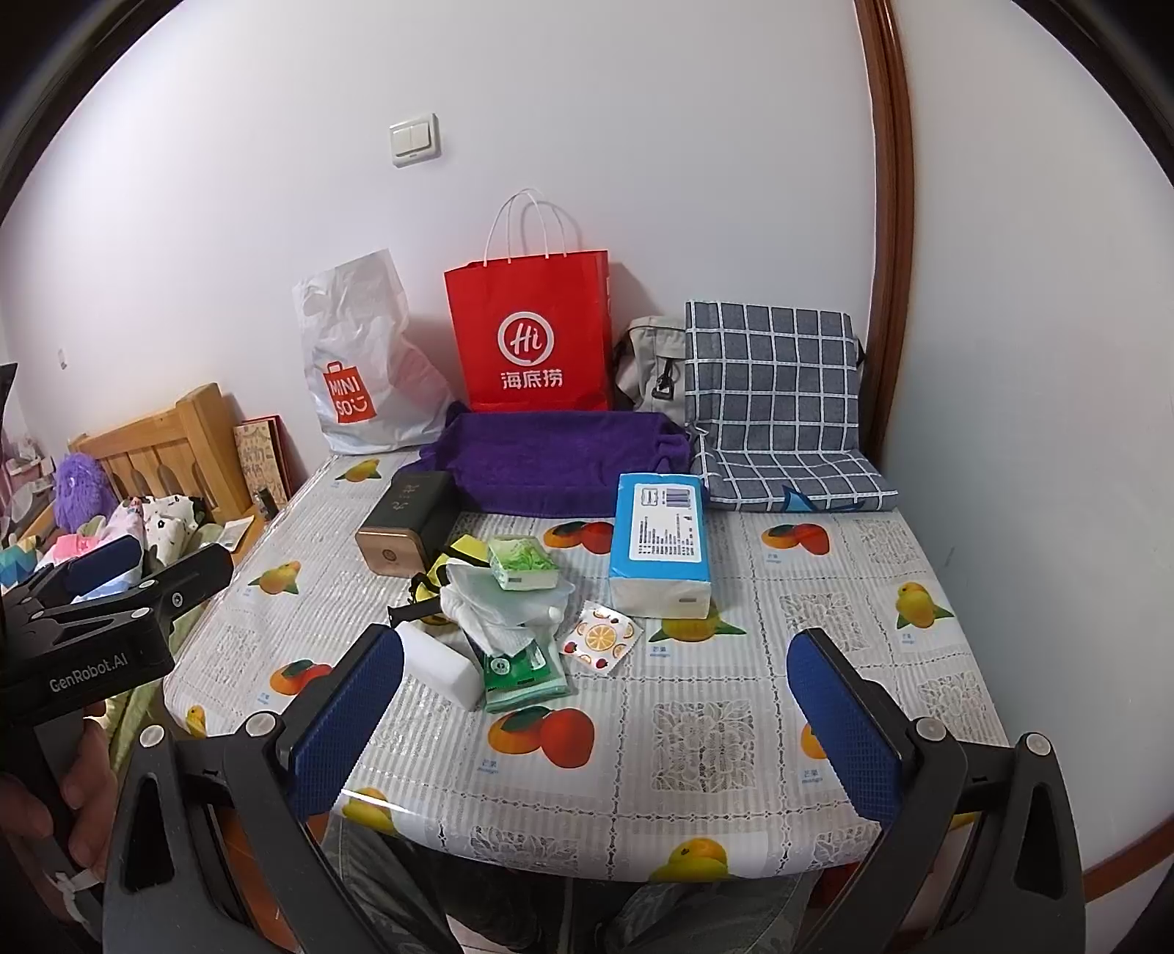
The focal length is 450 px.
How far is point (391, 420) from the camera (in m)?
0.651
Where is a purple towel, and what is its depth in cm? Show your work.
Pixel: (556, 455)
Edge pixels: (420, 459), (691, 467)
Apparent span = √((691 - 420)² + (467 - 459)²) = 271 px
Actual span ≈ 36.4 cm
Distance = focal length × actual span / apparent span = 450 × 36.4 / 271 = 60.4 cm
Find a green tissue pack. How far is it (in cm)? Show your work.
Pixel: (522, 562)
Edge pixels: (489, 565), (553, 562)
Apparent span = √((553 - 489)² + (565 - 562)²) = 64 px
Actual span ≈ 6.1 cm
Distance = focal length × actual span / apparent span = 450 × 6.1 / 64 = 42.9 cm
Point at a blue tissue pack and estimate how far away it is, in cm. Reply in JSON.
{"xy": [661, 541], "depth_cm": 41.2}
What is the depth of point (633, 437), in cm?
65.9
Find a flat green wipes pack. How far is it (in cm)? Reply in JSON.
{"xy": [522, 672], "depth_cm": 34.9}
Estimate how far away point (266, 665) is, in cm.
36.0
